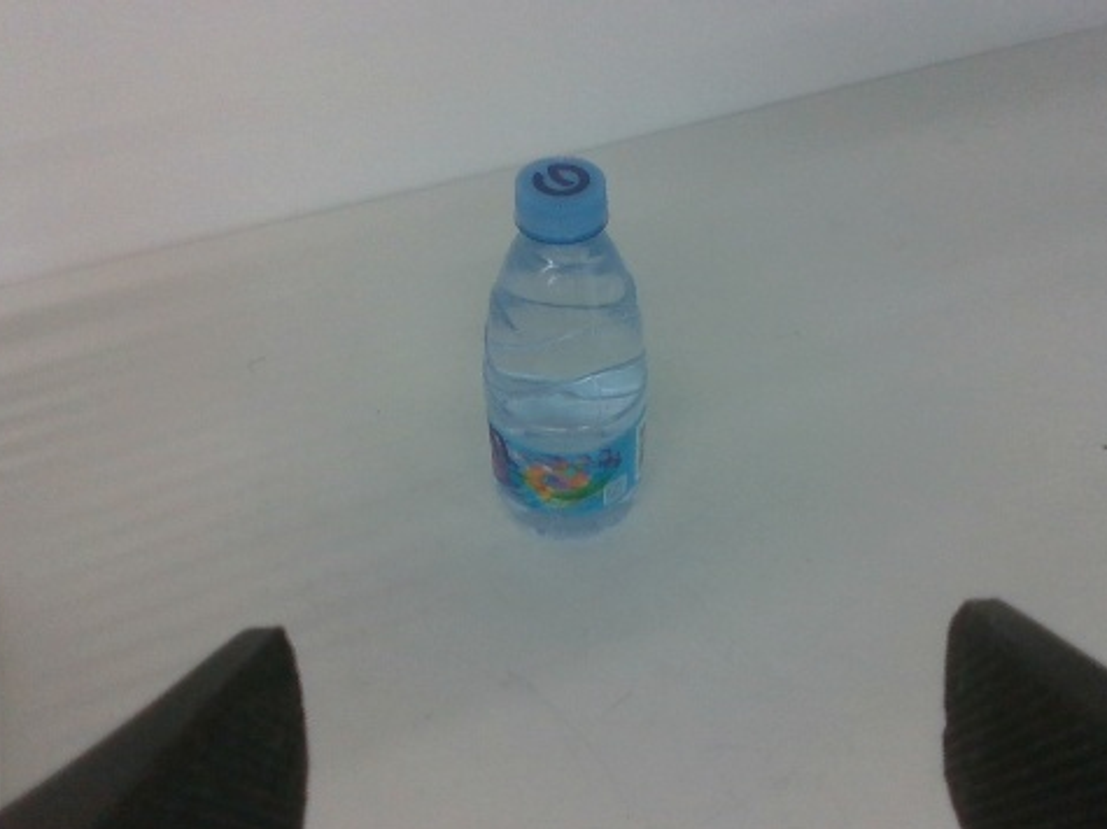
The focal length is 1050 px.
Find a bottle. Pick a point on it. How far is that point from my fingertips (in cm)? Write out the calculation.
Where the fingertips would meet: pixel (633, 692), depth ≈ 11.9 cm
Bottle: pixel (567, 362), depth ≈ 39.9 cm
Ahead = object depth − fingertip depth = 39.9 − 11.9 = 28.0 cm
Right of the fingertips ≈ -1.6 cm
Down from the fingertips ≈ -5.2 cm
Total distance = √(ahead² + right² + down²) = √(28.0² + (-1.6)² + (-5.2)²) = 28.5 cm
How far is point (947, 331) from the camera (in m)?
0.56
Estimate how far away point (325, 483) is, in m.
0.49
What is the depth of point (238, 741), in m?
0.10
